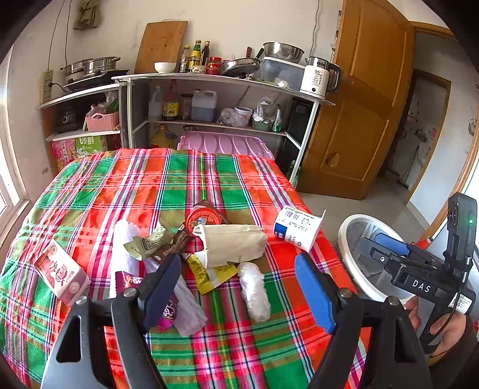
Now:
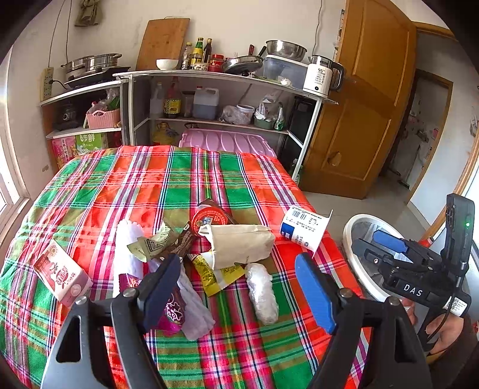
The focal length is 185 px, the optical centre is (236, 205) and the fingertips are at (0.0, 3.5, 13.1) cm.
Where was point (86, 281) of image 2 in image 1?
[85, 279]
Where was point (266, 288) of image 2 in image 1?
[258, 287]
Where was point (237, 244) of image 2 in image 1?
[230, 244]
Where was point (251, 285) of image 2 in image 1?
[243, 283]
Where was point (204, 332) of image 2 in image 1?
[197, 329]
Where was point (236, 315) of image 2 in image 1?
[229, 313]
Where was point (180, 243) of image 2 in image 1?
[175, 243]
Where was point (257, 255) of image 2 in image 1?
[250, 254]
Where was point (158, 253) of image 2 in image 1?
[153, 252]
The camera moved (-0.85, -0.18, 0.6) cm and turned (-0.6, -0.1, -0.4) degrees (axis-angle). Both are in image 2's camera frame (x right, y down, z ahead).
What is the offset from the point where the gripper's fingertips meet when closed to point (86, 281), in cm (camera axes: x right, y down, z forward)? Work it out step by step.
Same point in image 1: (85, 279)
Lens distortion: too large to triangulate
Depth: about 14.0 cm
Right of the camera: about -16.5 cm
Down from the camera: about 8.3 cm
Offset = (right, down, depth) - fingertips = (-16.5, 8.3, 14.0) - (0.0, 3.5, 13.1) = (-16.5, 4.8, 0.9) cm
Is that point where the fingertips would close? no
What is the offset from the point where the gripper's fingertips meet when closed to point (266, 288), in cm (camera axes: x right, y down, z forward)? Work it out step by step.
Same point in image 1: (258, 287)
Lens distortion: small
Corrected for the turn = (258, 287) rotated by (0.6, 0.1, 0.4) degrees = (258, 285)
Disparity in x = 258 - 266 = -8 px, too small to triangulate
Depth: about 17.9 cm
Right of the camera: about 3.2 cm
Down from the camera: about 8.7 cm
Offset = (right, down, depth) - fingertips = (3.2, 8.7, 17.9) - (0.0, 3.5, 13.1) = (3.2, 5.2, 4.8) cm
Is that point where the fingertips would close? no
